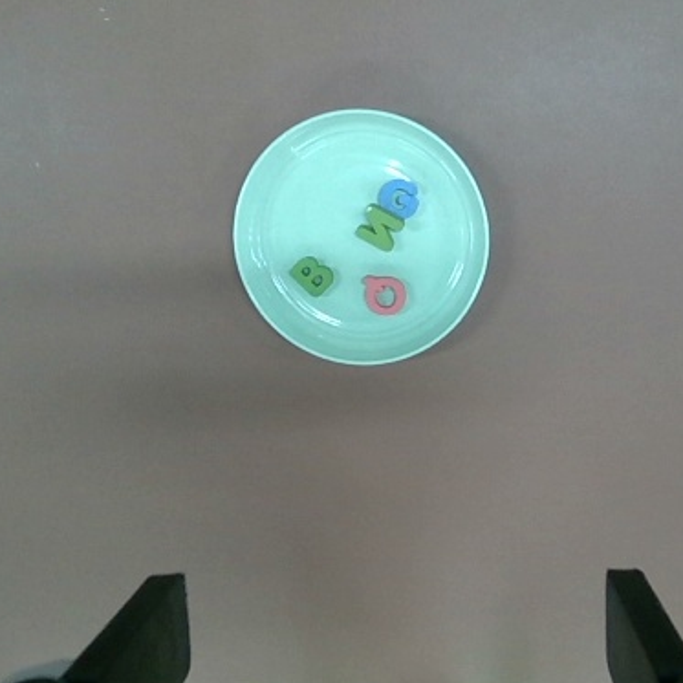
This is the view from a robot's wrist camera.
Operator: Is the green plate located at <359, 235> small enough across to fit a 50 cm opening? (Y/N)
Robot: Y.
